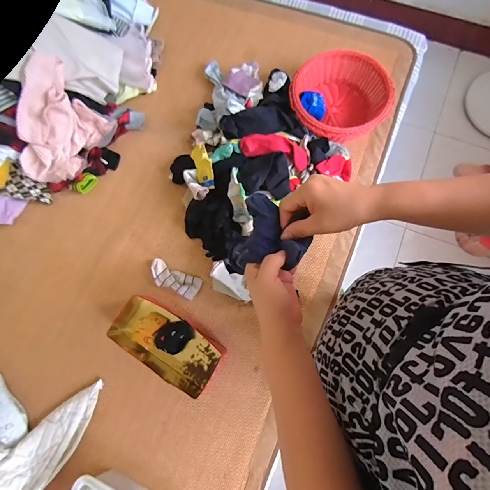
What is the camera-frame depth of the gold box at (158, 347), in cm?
79.9
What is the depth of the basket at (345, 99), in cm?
87.7
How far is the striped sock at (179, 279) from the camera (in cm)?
85.6
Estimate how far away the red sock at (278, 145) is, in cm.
83.1
